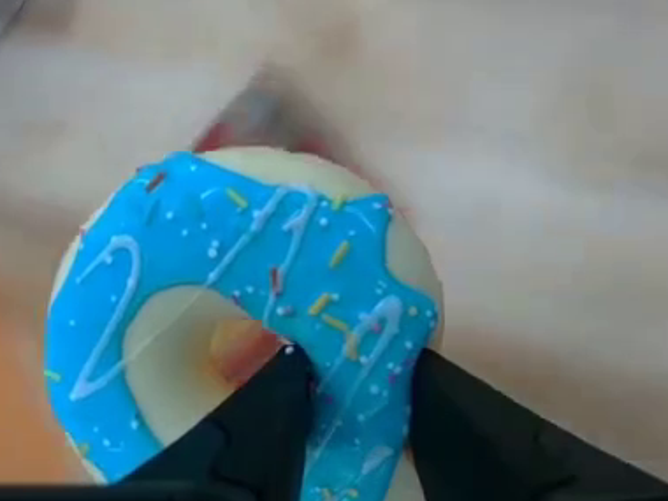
In terms of distance to the camera, which is greater: the spot at pixel (43, 145) or the spot at pixel (479, 417)?
The spot at pixel (43, 145)
Tell me the distance from the viewpoint to the spot at pixel (285, 43). A rough figure will do.
29 centimeters
Roughly how much farther back than the spot at pixel (556, 6) is the spot at pixel (127, 46)? A rough figure will do.
8 centimeters
Of the spot at pixel (433, 486) and the spot at pixel (208, 51), which sits deeper in the scene?
The spot at pixel (208, 51)
What distance separates the spot at pixel (433, 486) from the spot at pixel (127, 46)? A rough figure will do.
32 centimeters
If you stretched a string from the spot at pixel (285, 43) straight to the spot at pixel (479, 417), how long would it be? A rough figure will do.
25 centimeters
